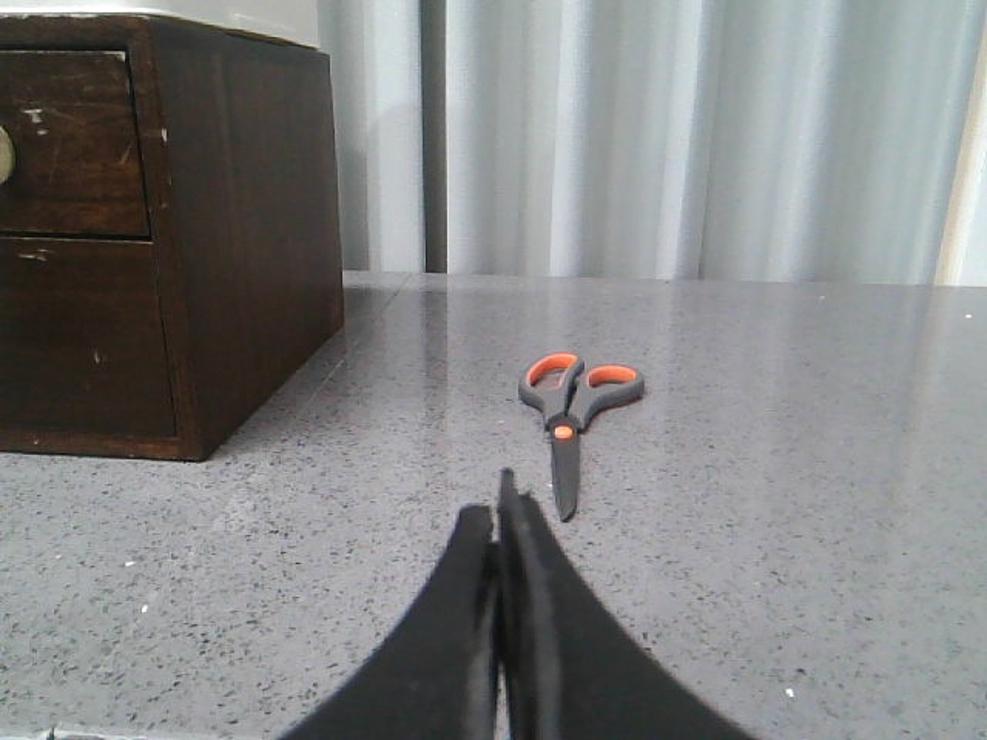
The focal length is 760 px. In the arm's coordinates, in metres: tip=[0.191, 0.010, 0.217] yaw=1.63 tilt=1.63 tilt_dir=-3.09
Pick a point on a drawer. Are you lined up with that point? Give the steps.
Drawer: at (67, 107)
Spot straight below the gripper: below the image
Gap right in the image ≈ -0.182 m
Gap up in the image ≈ 0.240 m
Image right, in the arm's axes = (cos(yaw), sin(yaw)) = (cos(1.63), sin(1.63)) = (-0.059, 0.998)
Image up, in the arm's axes = (-sin(yaw), cos(yaw)) = (-0.998, -0.059)
Move = gap right × image right + gap up × image up = -0.182 × (-0.059, 0.998) + 0.240 × (-0.998, -0.059) = (-0.229, -0.196) m
Target = tip + move = (0.191, 0.010) + (-0.229, -0.196) = (-0.038, -0.186) m
Length of the move = √((-0.229)² + (-0.196)²) = 0.301 m
Lined up (within 0.02 m)? 0.301 ≥ 0.02, so no
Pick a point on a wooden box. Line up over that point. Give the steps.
Wooden box: at (173, 284)
Spot straight below the gripper: below the image
Gap right in the image ≈ -0.150 m
Gap up in the image ≈ 0.243 m
Image right, in the arm's axes = (cos(yaw), sin(yaw)) = (cos(1.63), sin(1.63)) = (-0.059, 0.998)
Image up, in the arm's axes = (-sin(yaw), cos(yaw)) = (-0.998, -0.059)
Move = gap right × image right + gap up × image up = -0.150 × (-0.059, 0.998) + 0.243 × (-0.998, -0.059) = (-0.234, -0.164) m
Target = tip + move = (0.191, 0.010) + (-0.234, -0.164) = (-0.043, -0.154) m
Length of the move = √((-0.234)² + (-0.164)²) = 0.286 m
Lined up already (within 0.02 m)? 0.286 ≥ 0.02, so no
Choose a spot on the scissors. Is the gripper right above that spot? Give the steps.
Scissors: at (577, 396)
Spot straight below the gripper: below the image
Gap right in the image ≈ 0.046 m
Gap up in the image ≈ 0.329 m
Image right, in the arm's axes = (cos(yaw), sin(yaw)) = (cos(1.63), sin(1.63)) = (-0.059, 0.998)
Image up, in the arm's axes = (-sin(yaw), cos(yaw)) = (-0.998, -0.059)
Move = gap right × image right + gap up × image up = 0.046 × (-0.059, 0.998) + 0.329 × (-0.998, -0.059) = (-0.331, 0.026) m
Target = tip + move = (0.191, 0.010) + (-0.331, 0.026) = (-0.140, 0.036) m
Length of the move = √((-0.331)² + 0.026²) = 0.332 m
Lined up (within 0.02 m)? 0.332 ≥ 0.02, so no
